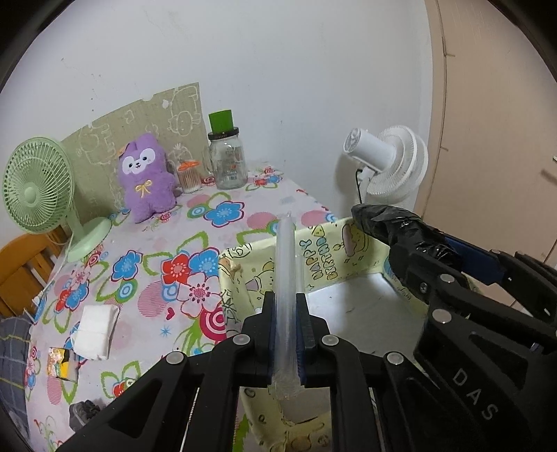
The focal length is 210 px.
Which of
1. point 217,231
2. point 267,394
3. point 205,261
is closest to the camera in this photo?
point 267,394

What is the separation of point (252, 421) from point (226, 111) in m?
0.500

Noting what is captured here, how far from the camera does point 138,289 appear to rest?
27.8 centimetres

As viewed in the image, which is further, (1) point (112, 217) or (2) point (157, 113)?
(1) point (112, 217)

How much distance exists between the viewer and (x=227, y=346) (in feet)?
0.227

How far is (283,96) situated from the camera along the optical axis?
1.755ft

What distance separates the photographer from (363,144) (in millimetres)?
555

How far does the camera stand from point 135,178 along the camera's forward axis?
0.395 m

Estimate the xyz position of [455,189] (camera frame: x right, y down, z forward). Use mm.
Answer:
(873, -268, 785)

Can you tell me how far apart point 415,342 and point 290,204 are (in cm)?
32.7

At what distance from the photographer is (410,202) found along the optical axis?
109.4 cm

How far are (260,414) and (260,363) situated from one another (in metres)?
0.050

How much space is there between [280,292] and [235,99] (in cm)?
58.7

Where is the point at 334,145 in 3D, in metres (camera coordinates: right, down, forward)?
(0.196, -0.357, 0.710)

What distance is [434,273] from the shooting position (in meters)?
0.083

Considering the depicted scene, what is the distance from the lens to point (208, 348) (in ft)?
0.684

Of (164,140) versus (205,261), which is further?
(164,140)
